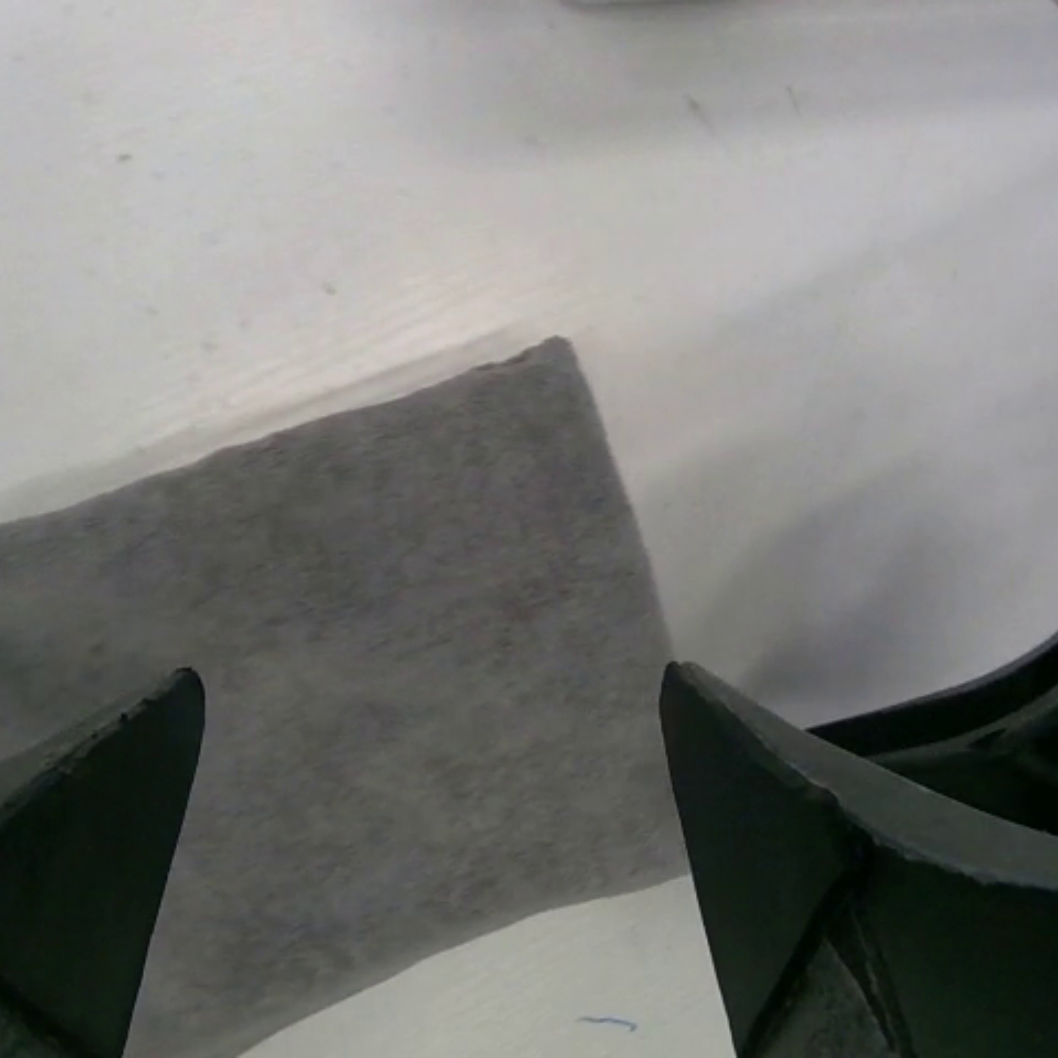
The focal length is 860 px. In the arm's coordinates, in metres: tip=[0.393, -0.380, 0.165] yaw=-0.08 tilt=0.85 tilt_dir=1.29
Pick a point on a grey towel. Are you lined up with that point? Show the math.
Grey towel: at (406, 589)
Going straight down, the gripper lands at: (358, 606)
Error right in the picture ≈ 0.015 m
Error up in the picture ≈ 0.005 m
Picture right, in the arm's axes = (cos(yaw), sin(yaw)) = (cos(-0.08), sin(-0.08)) = (0.997, -0.080)
Picture up, in the arm's axes = (-sin(yaw), cos(yaw)) = (0.080, 0.997)
Move = error right × picture right + error up × picture up = 0.015 × (0.997, -0.080) + 0.005 × (0.080, 0.997) = (0.015, 0.004) m
Target = tip + move = (0.393, -0.380) + (0.015, 0.004) = (0.408, -0.376) m
Distance to move = √(0.015² + 0.004²) = 0.016 m
Lined up (within 0.02 m)? 0.016 < 0.02, so yes
